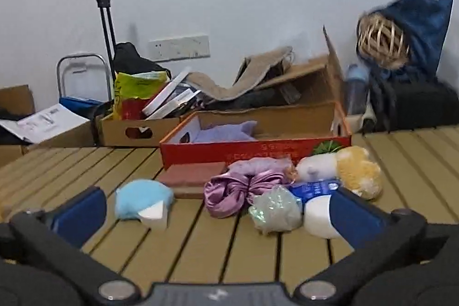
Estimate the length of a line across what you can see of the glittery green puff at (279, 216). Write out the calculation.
True size ~ 5.8 cm
Endpoints: (267, 191), (287, 232)
Apparent size = sqrt((287 - 267)**2 + (232 - 191)**2) = 46 px
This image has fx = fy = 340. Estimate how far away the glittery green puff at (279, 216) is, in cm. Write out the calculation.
Depth = focal length * true size / apparent size = 340 * 5.8 / 46 = 42.9 cm
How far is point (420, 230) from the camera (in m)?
0.08
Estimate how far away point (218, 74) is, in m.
1.38
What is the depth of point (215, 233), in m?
0.43
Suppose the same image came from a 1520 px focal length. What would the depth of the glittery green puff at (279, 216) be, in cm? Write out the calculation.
Depth = focal length * true size / apparent size = 1520 * 5.8 / 46 = 191.7 cm
